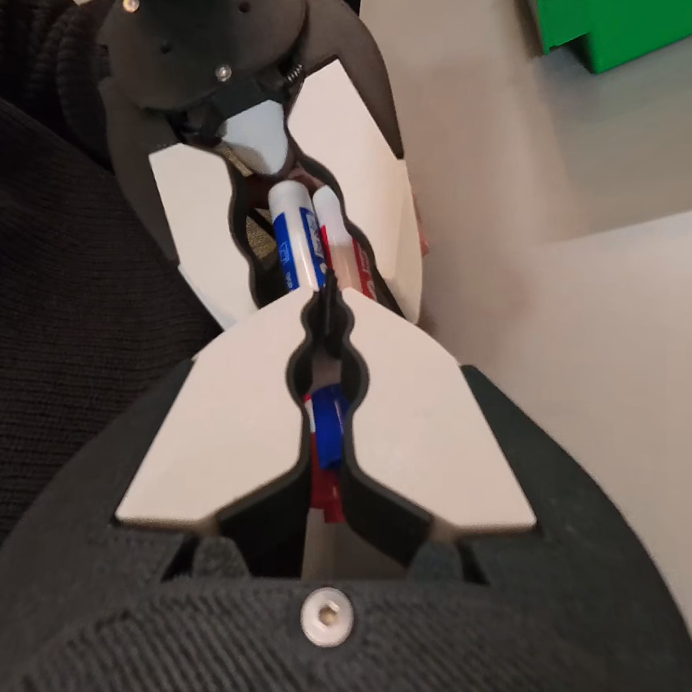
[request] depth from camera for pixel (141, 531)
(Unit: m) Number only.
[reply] 0.064
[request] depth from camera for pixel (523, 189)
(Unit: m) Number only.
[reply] 0.196
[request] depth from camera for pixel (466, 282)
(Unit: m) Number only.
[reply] 0.192
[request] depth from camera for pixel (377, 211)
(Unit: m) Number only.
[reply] 0.142
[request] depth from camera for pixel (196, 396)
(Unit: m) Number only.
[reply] 0.086
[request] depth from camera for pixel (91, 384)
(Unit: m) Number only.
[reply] 0.226
